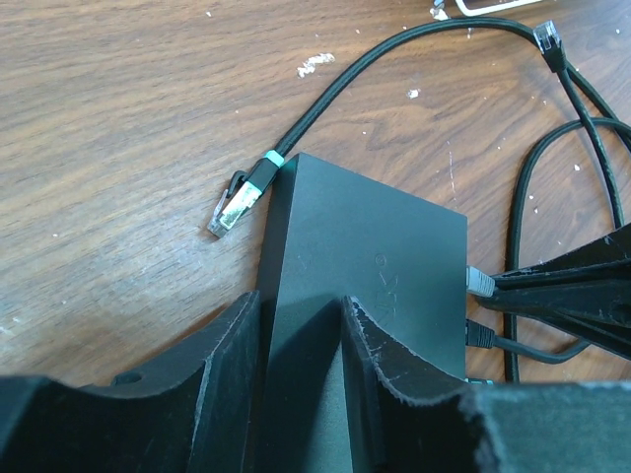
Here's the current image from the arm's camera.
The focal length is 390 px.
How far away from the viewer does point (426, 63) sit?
24.7 centimetres
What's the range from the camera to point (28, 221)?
12.7 centimetres
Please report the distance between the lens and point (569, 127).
31.7 centimetres
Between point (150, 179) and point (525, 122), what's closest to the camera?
point (150, 179)
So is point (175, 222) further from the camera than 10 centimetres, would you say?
yes
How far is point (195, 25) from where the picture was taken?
17.2 centimetres
